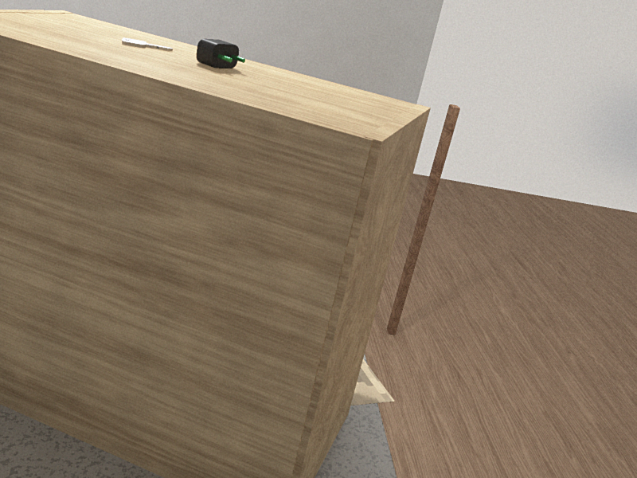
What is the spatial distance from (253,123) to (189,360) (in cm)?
24.8

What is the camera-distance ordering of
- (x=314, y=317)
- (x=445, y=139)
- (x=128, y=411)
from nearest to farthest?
(x=314, y=317) < (x=128, y=411) < (x=445, y=139)

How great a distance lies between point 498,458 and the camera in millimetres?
2356

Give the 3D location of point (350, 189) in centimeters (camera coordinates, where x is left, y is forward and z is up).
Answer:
(-2.6, 53.4, 4.1)

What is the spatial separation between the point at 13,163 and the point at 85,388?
0.247 meters

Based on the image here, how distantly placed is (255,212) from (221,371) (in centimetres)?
17.0

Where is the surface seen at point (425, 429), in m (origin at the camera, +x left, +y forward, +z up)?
(-0.396, 2.423, -0.705)

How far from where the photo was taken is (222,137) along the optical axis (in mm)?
559

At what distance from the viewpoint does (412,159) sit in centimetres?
70.2

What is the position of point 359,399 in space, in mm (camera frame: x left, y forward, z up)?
(-57, 906, -222)

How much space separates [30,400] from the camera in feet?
2.421

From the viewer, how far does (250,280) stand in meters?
0.593

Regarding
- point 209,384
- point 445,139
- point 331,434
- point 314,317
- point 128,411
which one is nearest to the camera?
point 314,317

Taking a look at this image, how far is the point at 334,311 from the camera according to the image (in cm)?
57.8

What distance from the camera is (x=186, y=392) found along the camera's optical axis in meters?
0.658

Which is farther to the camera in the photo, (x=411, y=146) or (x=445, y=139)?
(x=445, y=139)

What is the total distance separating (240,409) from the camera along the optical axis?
64.2 centimetres

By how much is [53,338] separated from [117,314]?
0.094 m

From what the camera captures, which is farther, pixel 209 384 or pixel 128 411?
pixel 128 411

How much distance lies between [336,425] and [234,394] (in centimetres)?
19.7

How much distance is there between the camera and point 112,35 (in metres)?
0.729

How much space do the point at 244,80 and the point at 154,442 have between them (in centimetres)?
38.8
